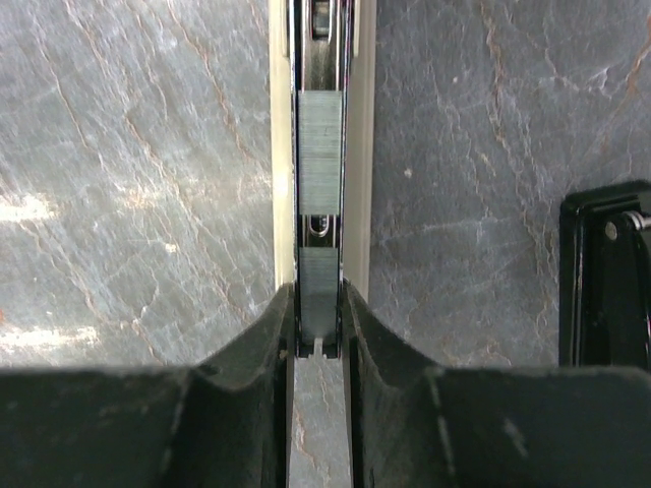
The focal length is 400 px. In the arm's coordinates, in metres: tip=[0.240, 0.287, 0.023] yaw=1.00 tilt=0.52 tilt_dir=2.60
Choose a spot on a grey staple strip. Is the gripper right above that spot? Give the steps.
Grey staple strip: pixel (319, 107)
Going straight down, the gripper lands at: (317, 293)
Error right in the picture ≈ 0.002 m
Error up in the picture ≈ 0.067 m
Picture right, in the arm's axes = (cos(yaw), sin(yaw)) = (cos(1.00), sin(1.00)) = (0.540, 0.841)
Picture up, in the arm's axes = (-sin(yaw), cos(yaw)) = (-0.841, 0.540)
Move = error right · picture right + error up · picture up = 0.002 · (0.540, 0.841) + 0.067 · (-0.841, 0.540) = (-0.055, 0.038) m
New position = tip + move = (0.240, 0.287) + (-0.055, 0.038) = (0.185, 0.325) m
Distance to move = √((-0.055)² + 0.038²) = 0.067 m
Lined up (within 0.02 m)? 0.067 ≥ 0.02, so no
